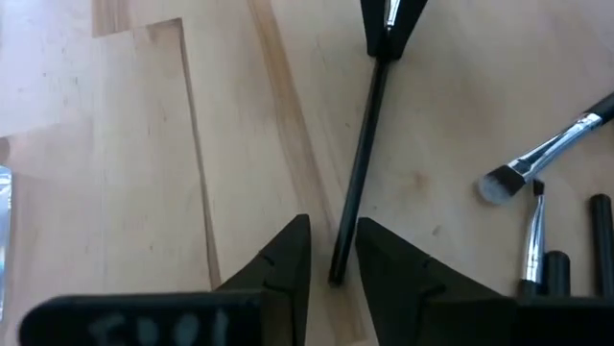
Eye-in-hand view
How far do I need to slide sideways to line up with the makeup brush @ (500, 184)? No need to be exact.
Right by 2 inches
